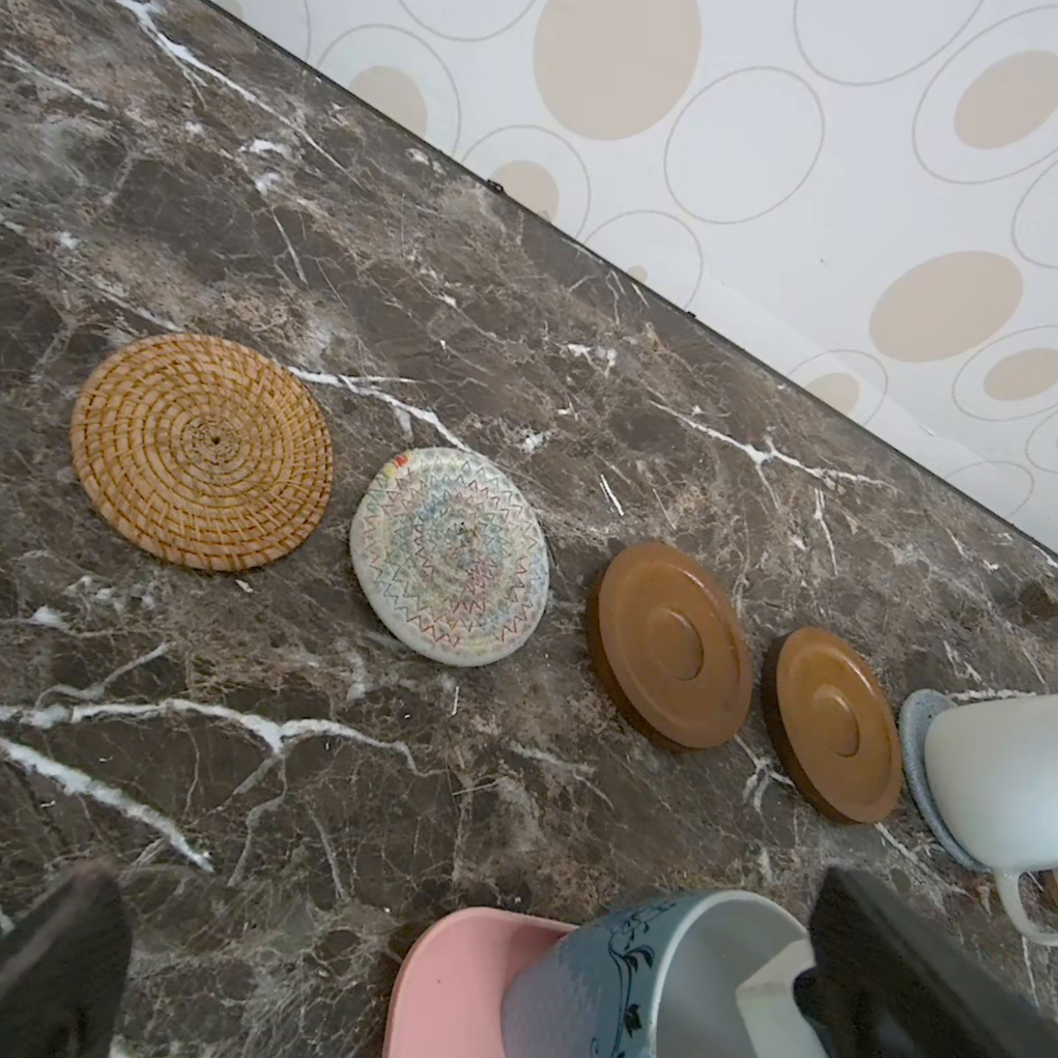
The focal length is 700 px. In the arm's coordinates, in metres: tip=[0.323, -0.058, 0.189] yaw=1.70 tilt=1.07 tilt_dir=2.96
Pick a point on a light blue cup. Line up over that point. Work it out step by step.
Light blue cup: at (629, 1051)
Going straight down, the gripper lands at: (196, 944)
Gap right in the picture: about 0.098 m
Gap up in the picture: about -0.026 m
Picture right, in the arm's axes = (cos(yaw), sin(yaw)) = (cos(1.70), sin(1.70)) = (-0.129, 0.992)
Picture up, in the arm's axes = (-sin(yaw), cos(yaw)) = (-0.992, -0.129)
Move = gap right * picture right + gap up * picture up = 0.098 * (-0.129, 0.992) + (-0.026) * (-0.992, -0.129) = (0.013, 0.101) m
New position = tip + move = (0.323, -0.058) + (0.013, 0.101) = (0.336, 0.043) m
Length of the move = sqrt(0.013^2 + 0.101^2) = 0.102 m
Lined up before moving (within 0.02 m)? 0.102 >= 0.02, so no
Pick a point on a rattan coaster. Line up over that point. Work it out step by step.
Rattan coaster: at (201, 433)
Going straight down, the gripper lands at: (196, 944)
Gap right in the picture: about -0.032 m
Gap up in the picture: about 0.177 m
Picture right, in the arm's axes = (cos(yaw), sin(yaw)) = (cos(1.70), sin(1.70)) = (-0.129, 0.992)
Picture up, in the arm's axes = (-sin(yaw), cos(yaw)) = (-0.992, -0.129)
Move = gap right * picture right + gap up * picture up = -0.032 * (-0.129, 0.992) + 0.177 * (-0.992, -0.129) = (-0.171, -0.055) m
New position = tip + move = (0.323, -0.058) + (-0.171, -0.055) = (0.152, -0.113) m
Length of the move = sqrt((-0.171)^2 + (-0.055)^2) = 0.180 m
Lined up before moving (within 0.02 m)? 0.180 >= 0.02, so no
